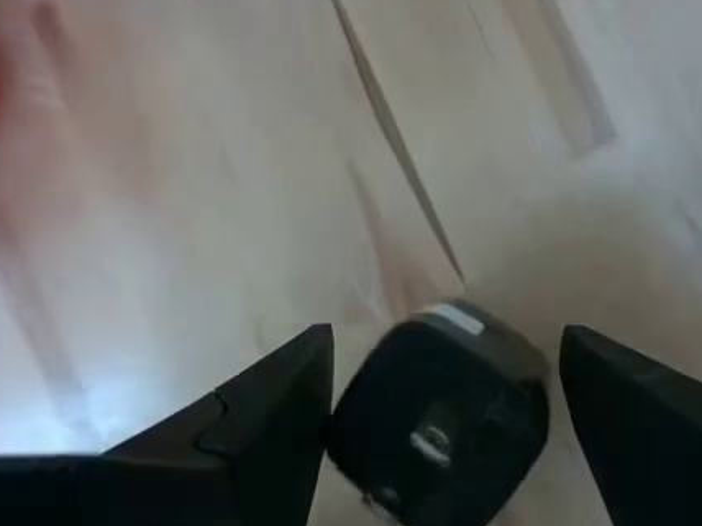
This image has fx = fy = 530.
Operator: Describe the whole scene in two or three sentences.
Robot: A close, slightly blurry view looks down on a pale, wood-like surface with darker streaks and a reddish tint at the upper left. Two dark gripper fingers reach in from the bottom left and bottom right. Between them is a glossy black object with rounded corners and a small whitish patch on its top edge.
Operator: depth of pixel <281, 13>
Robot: 13.6 cm.
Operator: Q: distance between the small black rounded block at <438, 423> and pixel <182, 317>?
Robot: 9.0 cm.
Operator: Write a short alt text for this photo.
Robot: A shiny black rounded object sits between two dark gripper fingers above a pale surface.
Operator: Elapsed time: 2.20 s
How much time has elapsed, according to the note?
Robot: 2.20 s
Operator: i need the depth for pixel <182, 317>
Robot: 15.2 cm.
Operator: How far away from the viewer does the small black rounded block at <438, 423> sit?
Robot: 8.6 cm.
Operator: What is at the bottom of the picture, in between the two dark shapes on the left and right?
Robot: A glossy black rounded block-like object
